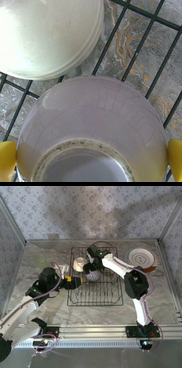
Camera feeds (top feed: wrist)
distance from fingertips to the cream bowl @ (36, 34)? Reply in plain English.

I estimate 0.074 meters.

